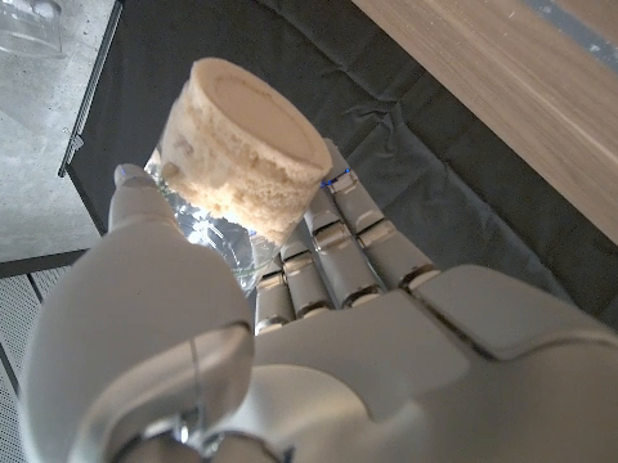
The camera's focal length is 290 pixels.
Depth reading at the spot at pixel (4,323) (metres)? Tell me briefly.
Its depth is about 1.054 metres.

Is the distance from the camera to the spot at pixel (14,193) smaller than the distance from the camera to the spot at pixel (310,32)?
No

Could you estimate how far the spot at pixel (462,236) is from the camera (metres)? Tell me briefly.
It's roughly 0.497 metres from the lens.

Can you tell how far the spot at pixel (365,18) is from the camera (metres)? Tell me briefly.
The spot at pixel (365,18) sits about 0.521 metres away.

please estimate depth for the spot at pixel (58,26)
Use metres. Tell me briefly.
0.756 metres from the camera.

